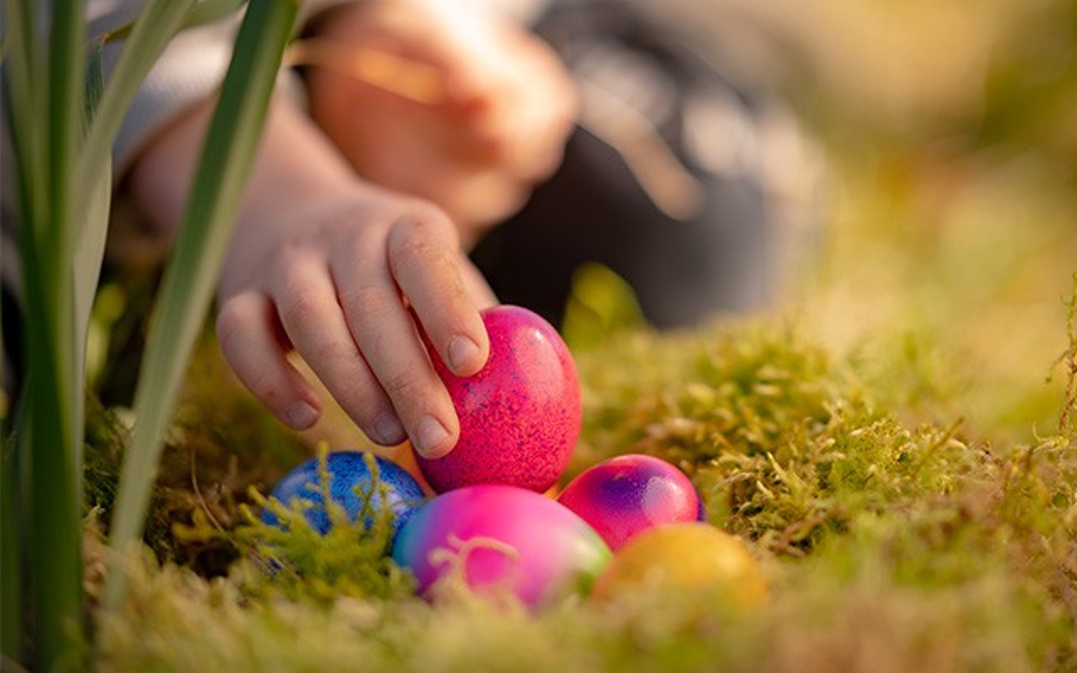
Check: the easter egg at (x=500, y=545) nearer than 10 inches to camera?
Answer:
No
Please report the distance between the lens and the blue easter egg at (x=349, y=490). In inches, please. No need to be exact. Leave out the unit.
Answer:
22
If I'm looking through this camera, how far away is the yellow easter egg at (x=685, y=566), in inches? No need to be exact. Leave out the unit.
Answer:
19
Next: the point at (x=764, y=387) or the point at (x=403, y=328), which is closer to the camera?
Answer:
point at (x=403, y=328)
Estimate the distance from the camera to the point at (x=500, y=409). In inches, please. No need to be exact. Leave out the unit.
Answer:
22
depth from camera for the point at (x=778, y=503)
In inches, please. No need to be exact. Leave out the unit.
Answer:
22
